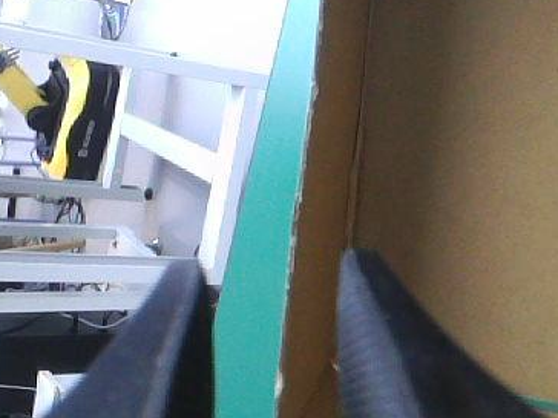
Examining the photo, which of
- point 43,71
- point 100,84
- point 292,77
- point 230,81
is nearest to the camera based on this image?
point 292,77

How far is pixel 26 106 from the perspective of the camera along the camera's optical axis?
3541 millimetres

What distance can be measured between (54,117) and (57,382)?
2.006m

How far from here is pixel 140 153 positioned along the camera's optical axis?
10.649 ft

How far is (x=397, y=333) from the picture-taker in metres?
0.093

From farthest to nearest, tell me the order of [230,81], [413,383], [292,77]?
[230,81]
[292,77]
[413,383]

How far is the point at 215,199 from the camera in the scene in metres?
2.250

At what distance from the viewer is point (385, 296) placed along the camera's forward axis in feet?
0.334

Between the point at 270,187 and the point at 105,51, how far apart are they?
54.53 inches

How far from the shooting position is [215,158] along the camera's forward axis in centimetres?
229.8

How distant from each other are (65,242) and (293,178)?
8.394 ft

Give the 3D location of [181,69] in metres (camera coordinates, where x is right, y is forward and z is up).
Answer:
(-0.265, 2.026, 0.378)

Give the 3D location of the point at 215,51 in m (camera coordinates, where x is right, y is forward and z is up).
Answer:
(-0.222, 2.598, 0.550)

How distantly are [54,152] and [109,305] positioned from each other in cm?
151.6

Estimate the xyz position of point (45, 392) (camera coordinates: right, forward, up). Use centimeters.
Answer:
(-55.5, 187.3, -43.2)

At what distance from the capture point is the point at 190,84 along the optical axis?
2789 millimetres

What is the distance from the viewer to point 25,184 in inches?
116.67

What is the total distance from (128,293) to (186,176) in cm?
70.9

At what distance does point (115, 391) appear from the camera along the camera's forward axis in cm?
8.3

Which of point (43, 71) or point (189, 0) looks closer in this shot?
point (189, 0)

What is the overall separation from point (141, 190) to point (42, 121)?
0.775 meters

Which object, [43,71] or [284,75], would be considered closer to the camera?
[284,75]

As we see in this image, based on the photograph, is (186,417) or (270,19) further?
(270,19)
